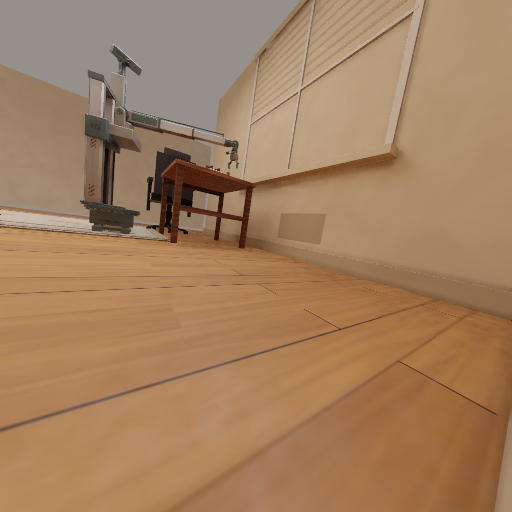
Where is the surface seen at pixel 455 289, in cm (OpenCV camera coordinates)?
(102.2, 17.2, 98.3)

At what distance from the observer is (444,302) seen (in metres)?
0.994

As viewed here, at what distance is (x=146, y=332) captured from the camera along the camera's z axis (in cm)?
36.3

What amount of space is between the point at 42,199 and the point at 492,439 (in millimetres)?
6869

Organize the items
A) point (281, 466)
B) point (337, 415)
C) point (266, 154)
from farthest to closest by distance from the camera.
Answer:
1. point (266, 154)
2. point (337, 415)
3. point (281, 466)

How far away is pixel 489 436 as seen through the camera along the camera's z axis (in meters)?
0.252

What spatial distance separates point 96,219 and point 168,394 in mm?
1985

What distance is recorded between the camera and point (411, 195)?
1.178m

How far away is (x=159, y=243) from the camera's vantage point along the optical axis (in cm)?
159.0

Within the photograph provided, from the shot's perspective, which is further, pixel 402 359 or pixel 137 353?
pixel 402 359

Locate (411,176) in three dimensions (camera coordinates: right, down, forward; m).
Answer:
(0.959, -0.491, 1.183)

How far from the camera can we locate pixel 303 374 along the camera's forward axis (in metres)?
0.314

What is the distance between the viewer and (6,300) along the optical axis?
0.401 metres

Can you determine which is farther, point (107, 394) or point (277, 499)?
point (107, 394)

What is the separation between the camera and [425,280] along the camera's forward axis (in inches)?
42.57

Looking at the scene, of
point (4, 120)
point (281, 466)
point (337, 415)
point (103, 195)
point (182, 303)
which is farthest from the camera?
point (4, 120)

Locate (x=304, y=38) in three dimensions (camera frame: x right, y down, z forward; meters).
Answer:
(0.504, -2.260, 1.992)

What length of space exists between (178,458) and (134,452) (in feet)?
0.135

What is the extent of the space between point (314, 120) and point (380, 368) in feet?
6.982

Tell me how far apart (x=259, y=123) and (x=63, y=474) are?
3.161m

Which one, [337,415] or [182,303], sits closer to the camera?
[337,415]

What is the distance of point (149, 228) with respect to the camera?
281.2cm

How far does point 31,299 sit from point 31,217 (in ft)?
7.592
